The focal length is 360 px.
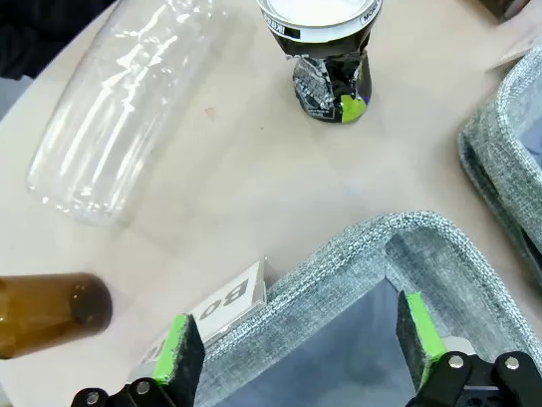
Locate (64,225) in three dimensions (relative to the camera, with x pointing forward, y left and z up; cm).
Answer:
(28.8, 18.6, -1.9)

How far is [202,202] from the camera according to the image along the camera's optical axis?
0.264m

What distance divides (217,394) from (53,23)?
471 mm

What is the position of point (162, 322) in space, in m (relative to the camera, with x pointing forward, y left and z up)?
(0.259, 0.083, -0.091)

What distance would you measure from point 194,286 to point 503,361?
21.5 cm

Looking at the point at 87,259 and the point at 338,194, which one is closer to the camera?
the point at 338,194

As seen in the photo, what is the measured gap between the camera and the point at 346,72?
18.6 cm

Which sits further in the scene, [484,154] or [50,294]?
[50,294]

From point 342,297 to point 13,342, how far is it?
0.708ft

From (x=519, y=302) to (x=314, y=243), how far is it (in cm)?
16.0

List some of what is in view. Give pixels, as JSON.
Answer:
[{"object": "clear bottle", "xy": [126, 92]}]

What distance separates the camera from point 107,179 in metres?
0.284

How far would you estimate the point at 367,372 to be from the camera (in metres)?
0.225

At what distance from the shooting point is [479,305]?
0.543ft

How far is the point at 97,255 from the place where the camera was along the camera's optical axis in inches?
10.90

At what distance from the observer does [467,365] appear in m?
0.083

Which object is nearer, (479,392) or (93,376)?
(479,392)

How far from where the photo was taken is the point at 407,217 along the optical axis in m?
0.162
